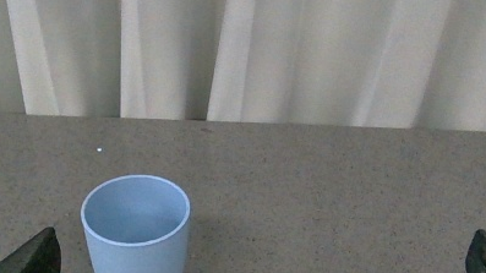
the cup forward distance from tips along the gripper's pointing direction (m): 0.169
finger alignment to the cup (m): 0.059 left; 0.157 down
